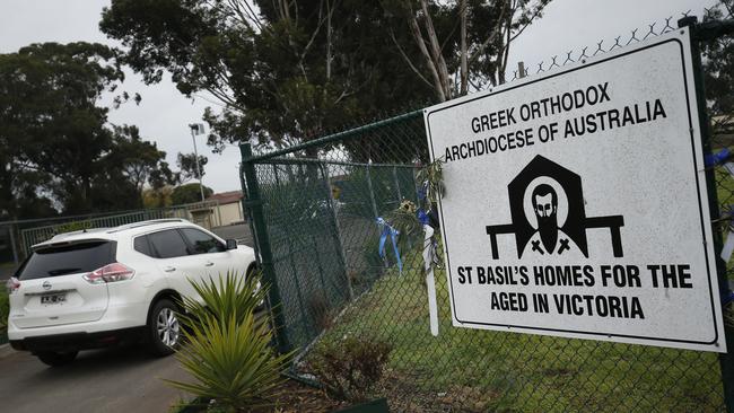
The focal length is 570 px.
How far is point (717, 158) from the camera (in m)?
2.318
